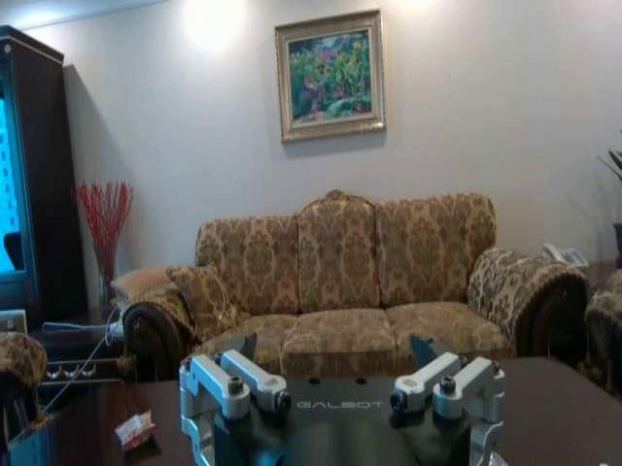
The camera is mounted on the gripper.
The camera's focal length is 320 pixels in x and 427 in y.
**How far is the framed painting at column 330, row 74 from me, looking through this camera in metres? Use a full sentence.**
The framed painting at column 330, row 74 has a depth from the camera of 2.34 metres.

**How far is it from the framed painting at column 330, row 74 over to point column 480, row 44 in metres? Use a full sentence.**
From the framed painting at column 330, row 74 to point column 480, row 44 it is 1.06 metres.

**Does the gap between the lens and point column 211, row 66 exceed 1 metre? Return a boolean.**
True

